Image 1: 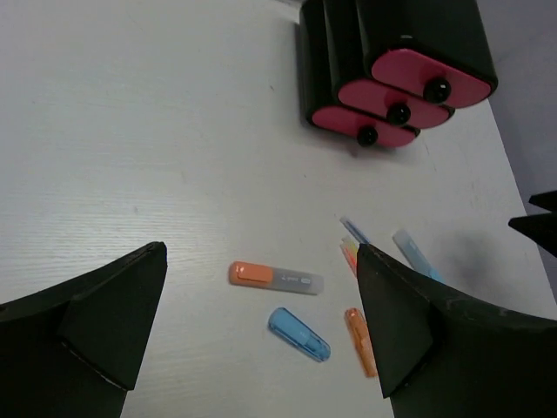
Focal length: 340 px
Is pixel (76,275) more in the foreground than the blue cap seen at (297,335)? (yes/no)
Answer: Yes
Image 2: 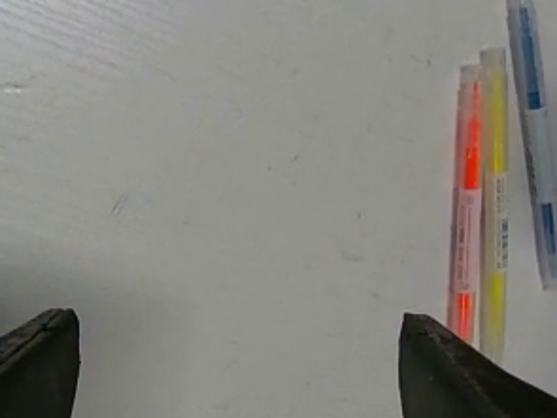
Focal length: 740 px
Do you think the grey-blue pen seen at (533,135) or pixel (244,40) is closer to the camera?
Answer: Pretty sure it's pixel (244,40).
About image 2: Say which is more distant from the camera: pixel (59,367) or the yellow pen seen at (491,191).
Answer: The more distant is the yellow pen seen at (491,191).
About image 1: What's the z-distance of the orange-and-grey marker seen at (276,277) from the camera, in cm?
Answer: It's about 39.0 cm away.
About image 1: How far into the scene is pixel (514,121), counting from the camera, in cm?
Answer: Pixel (514,121) sits about 79.1 cm away.
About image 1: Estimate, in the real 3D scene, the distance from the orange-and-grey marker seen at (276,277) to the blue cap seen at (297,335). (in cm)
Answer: Somewhere around 6.8 cm.
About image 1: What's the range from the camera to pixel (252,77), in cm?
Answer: Looks like 47.4 cm.
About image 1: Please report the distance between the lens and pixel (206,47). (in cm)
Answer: Somewhere near 45.2 cm.
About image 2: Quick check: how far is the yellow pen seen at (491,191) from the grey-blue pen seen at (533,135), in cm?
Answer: About 3.5 cm, straight-line.
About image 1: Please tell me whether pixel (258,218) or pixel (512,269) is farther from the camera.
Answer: Pixel (512,269) is farther.
